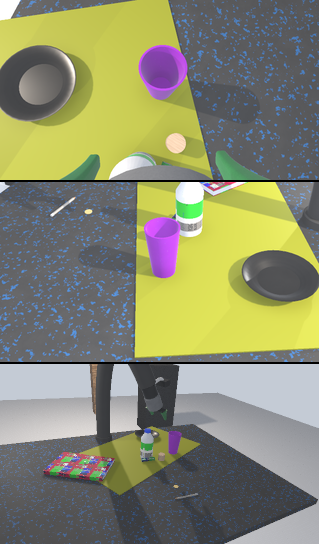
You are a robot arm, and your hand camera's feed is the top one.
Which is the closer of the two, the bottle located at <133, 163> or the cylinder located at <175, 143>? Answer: The bottle.
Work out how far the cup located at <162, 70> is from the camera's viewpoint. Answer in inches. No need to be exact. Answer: Around 13 inches.
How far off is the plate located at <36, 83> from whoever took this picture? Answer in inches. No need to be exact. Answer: Around 14 inches.
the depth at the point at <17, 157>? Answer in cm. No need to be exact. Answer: Around 32 centimetres.
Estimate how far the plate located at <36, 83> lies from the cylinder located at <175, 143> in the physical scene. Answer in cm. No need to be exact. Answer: Around 29 centimetres.
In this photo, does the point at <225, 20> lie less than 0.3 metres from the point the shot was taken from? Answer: No.
